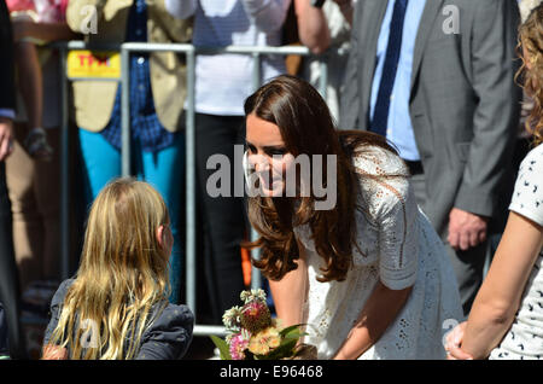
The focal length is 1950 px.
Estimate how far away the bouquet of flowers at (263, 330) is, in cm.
527.3
